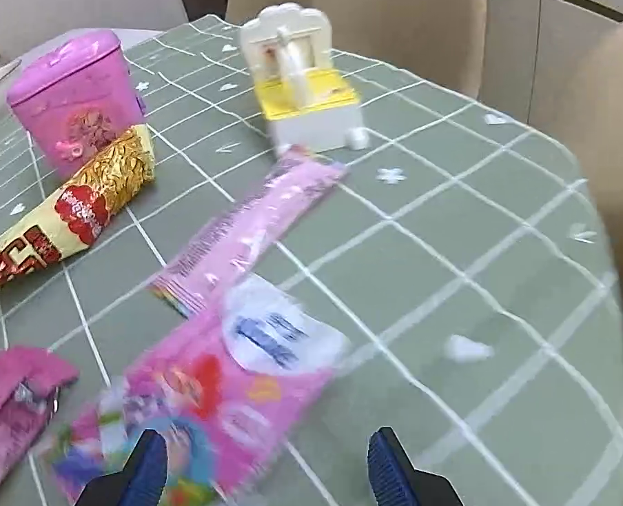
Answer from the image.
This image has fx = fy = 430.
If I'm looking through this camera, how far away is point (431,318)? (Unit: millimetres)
164 mm.
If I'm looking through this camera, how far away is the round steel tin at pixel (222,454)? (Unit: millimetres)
I can't tell, because I don't see any round steel tin.
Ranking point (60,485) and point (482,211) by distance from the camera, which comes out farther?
Point (482,211).
